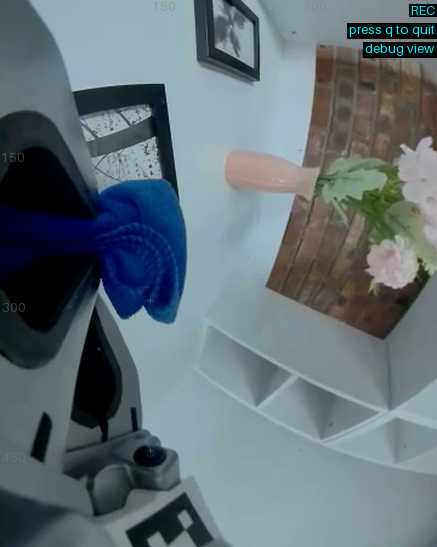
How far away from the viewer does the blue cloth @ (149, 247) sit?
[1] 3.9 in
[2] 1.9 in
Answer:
1
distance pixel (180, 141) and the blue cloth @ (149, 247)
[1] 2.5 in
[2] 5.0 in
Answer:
2
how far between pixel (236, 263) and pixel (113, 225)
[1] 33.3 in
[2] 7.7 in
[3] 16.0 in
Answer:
3
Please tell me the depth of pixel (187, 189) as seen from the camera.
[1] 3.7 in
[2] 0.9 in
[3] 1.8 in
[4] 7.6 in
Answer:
4
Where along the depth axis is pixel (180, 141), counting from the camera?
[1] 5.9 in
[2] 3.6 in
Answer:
1
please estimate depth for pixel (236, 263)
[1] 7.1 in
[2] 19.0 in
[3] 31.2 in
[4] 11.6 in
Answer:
2
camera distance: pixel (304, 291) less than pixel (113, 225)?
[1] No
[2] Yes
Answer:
1
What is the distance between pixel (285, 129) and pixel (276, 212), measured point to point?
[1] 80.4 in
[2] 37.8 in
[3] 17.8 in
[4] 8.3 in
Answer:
4
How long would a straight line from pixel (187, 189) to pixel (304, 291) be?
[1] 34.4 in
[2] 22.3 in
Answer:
2
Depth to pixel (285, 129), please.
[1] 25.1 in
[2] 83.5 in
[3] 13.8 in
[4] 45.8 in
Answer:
3
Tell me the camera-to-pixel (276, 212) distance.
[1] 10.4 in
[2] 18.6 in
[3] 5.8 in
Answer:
2
